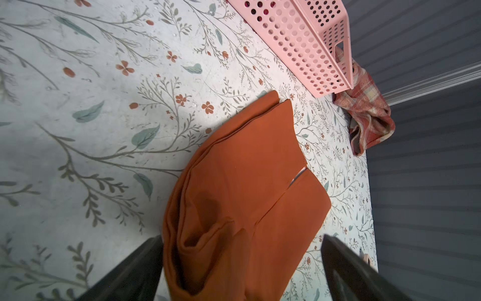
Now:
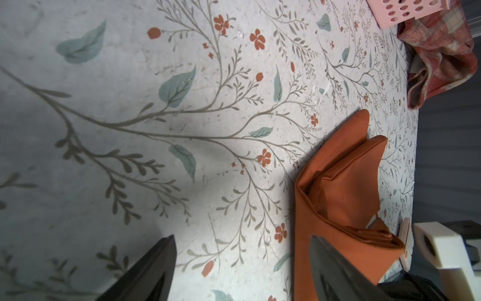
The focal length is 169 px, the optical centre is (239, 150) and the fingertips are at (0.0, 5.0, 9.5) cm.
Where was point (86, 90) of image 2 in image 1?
[84, 137]
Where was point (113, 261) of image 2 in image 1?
[78, 254]
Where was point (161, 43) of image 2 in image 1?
[138, 111]
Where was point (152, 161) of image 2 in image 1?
[120, 183]
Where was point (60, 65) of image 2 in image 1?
[72, 123]
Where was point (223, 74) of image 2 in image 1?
[180, 128]
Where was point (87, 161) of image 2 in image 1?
[76, 180]
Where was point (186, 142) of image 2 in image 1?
[147, 172]
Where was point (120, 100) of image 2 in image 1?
[105, 143]
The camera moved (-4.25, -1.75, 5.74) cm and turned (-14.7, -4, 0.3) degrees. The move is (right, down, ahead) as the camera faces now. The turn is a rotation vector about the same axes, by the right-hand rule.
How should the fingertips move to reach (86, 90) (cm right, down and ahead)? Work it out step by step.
Match in image 1: (84, 137)
Lens distortion: small
With the camera's turn undone = (84, 137) rotated by (14.7, 4, -0.3) degrees = (97, 94)
Disparity in x = 97 - 86 = 11 px
Pixels from centre = 97 - 239 = -142 px
Depth = (focal length * move right - pixels from centre * move ahead) / disparity = (169 * (-4.25) - (-142) * 5.74) / 11 = (-718.25 - (-815.08)) / 11 = 96.83 / 11 = 8.8 cm
Right of the camera ≈ -8.0 cm
Down from the camera ≈ -2.9 cm
Offset = (right, down, depth) - fingertips = (-8.0, -2.9, 8.8) - (0.0, 5.0, 9.5) = (-8.0, -7.9, -0.7) cm
Between the fingers? no
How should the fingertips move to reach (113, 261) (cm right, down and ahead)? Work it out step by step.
Match in image 1: (78, 254)
Lens distortion: small
With the camera's turn undone = (78, 254) rotated by (14.7, 4, -0.3) degrees = (115, 198)
Disparity in y = 198 - 261 = -63 px
Pixels from centre = 198 - 150 = 48 px
Depth = (focal length * move down - pixels from centre * move ahead) / disparity = (169 * (-1.75) - 48 * 5.74) / (-63) = (-295.75 - 275.52) / (-63) = -571.27 / (-63) = 9.1 cm
Right of the camera ≈ -6.8 cm
Down from the camera ≈ 5.6 cm
Offset = (right, down, depth) - fingertips = (-6.8, 5.6, 9.1) - (0.0, 5.0, 9.5) = (-6.8, 0.6, -0.4) cm
Between the fingers? no
